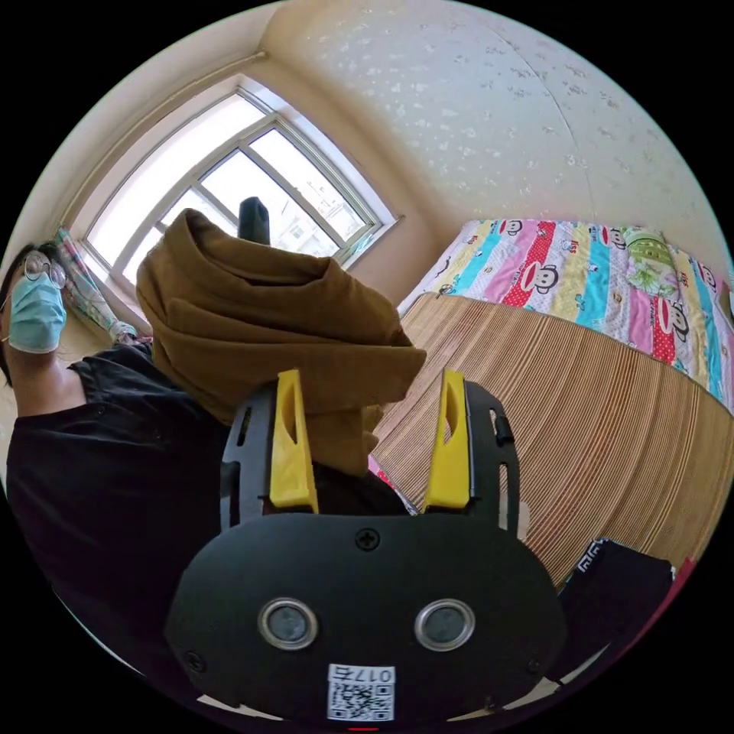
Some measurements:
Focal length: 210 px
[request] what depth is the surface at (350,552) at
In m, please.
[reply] 0.041 meters
